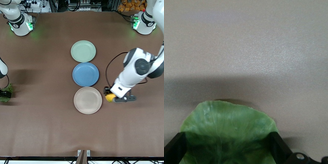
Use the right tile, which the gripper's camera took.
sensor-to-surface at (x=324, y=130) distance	144 mm
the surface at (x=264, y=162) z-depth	134 mm
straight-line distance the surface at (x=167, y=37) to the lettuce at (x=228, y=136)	110 mm
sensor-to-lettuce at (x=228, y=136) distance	127 mm
